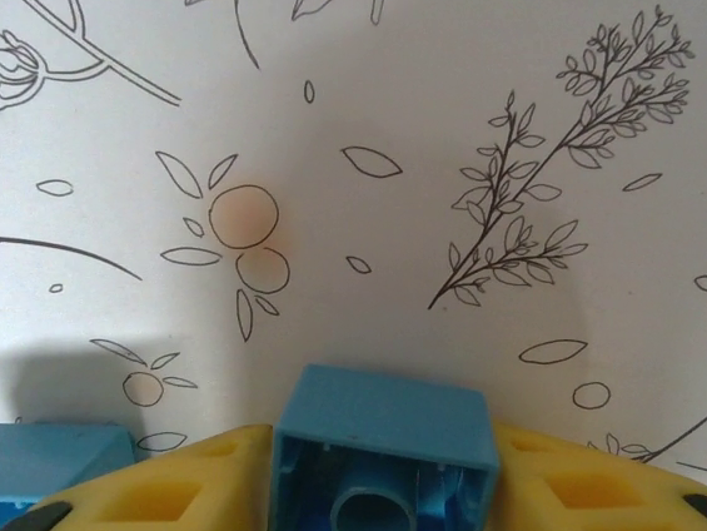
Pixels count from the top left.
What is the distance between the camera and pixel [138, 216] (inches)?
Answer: Looks like 3.5 in.
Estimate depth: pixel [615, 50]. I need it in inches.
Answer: Roughly 2.7 in.
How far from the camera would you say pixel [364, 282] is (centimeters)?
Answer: The camera is 8.6 cm from pixel [364, 282].
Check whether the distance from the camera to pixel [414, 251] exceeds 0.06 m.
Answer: yes
